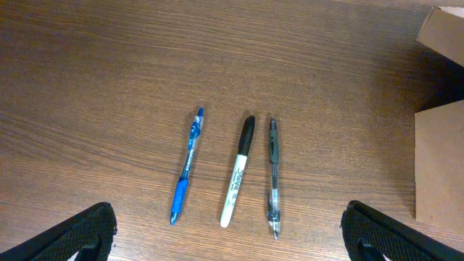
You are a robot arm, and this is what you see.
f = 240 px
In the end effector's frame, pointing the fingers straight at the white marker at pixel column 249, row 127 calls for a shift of 2 cm to the right and 5 cm down.
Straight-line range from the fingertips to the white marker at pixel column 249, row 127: 20 cm.
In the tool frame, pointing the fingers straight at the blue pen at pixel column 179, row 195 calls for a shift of 6 cm to the left and 12 cm down.
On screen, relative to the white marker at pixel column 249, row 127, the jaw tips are lower.
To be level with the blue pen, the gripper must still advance 14 cm.
